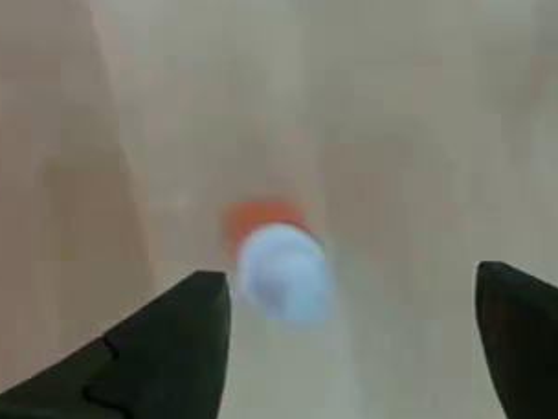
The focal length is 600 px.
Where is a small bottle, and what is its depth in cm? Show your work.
Location: (285, 272)
Opposite edges: (237, 273), (324, 250)
Span in the image = √((324 - 237)² + (273 - 250)²) = 90 px
Actual span ≈ 1.8 cm
Depth = focal length × actual span / span in the image = 600 × 1.8 / 90 = 12.0 cm
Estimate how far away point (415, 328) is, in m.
0.168
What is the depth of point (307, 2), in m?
0.149
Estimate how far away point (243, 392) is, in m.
0.161
